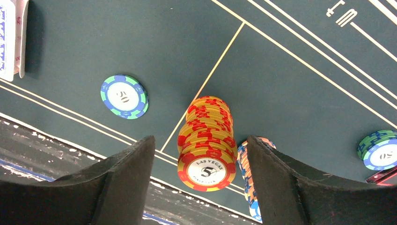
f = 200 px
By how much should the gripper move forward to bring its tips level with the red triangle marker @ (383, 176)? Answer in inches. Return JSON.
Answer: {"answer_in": 0.7}
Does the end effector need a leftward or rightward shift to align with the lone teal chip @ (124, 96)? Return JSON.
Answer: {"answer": "left"}
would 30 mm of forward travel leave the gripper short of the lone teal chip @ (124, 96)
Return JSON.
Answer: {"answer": true}
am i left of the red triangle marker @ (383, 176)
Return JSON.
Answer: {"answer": true}
